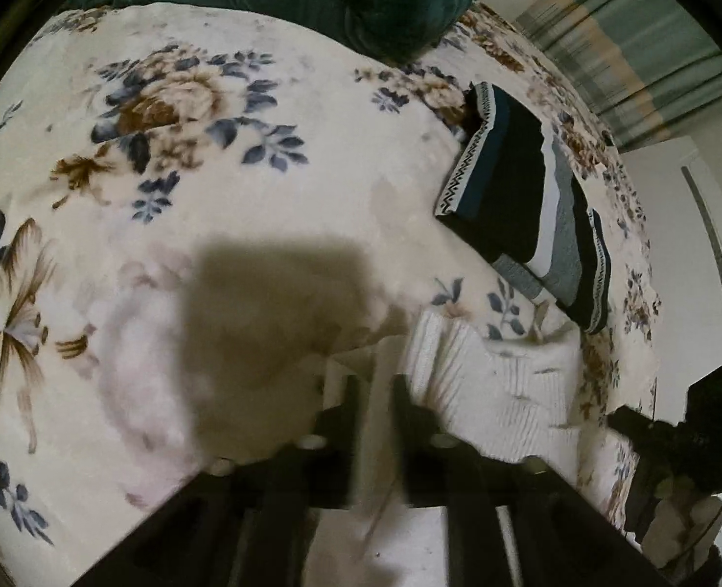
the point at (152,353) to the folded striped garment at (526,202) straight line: 310 millimeters.
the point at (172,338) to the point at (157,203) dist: 83 millimeters.
